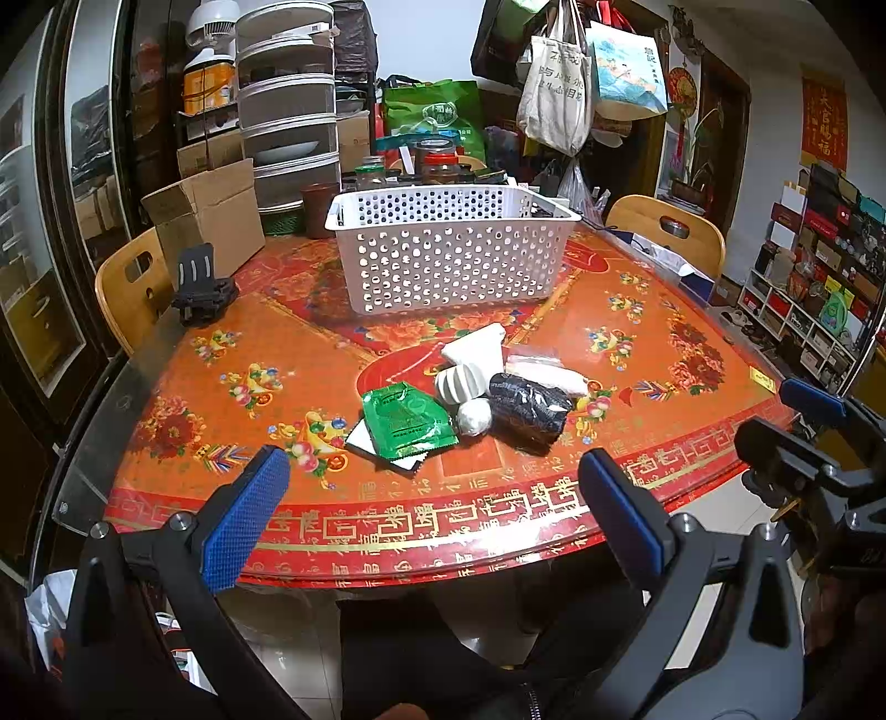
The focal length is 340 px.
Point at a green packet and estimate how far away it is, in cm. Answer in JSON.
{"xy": [407, 418], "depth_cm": 27.1}
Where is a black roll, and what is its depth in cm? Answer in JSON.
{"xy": [529, 407], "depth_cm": 25.2}
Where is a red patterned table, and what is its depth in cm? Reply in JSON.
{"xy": [222, 355], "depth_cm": 35.8}
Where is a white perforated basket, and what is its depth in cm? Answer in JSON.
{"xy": [449, 250], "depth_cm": 36.0}
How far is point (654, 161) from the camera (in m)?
1.677
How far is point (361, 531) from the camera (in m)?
0.209
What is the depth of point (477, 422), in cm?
25.9
